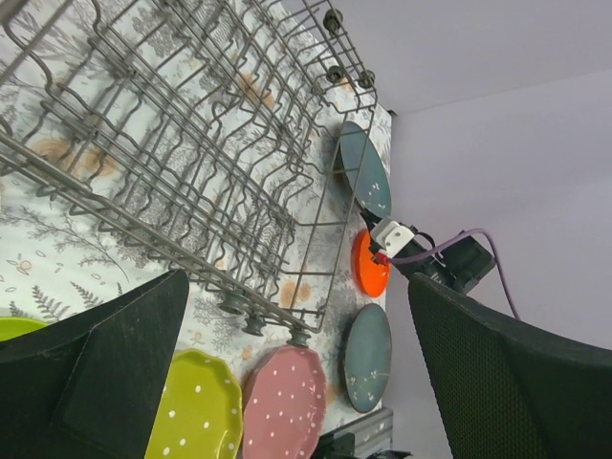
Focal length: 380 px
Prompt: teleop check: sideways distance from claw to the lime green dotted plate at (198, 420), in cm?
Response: left: 11.4 cm

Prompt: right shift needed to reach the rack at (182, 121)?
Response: no

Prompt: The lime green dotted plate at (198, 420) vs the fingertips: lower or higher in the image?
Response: lower

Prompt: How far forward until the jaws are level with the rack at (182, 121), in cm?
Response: about 29.8 cm

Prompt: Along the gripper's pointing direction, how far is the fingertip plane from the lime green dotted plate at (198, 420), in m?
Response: about 0.026 m

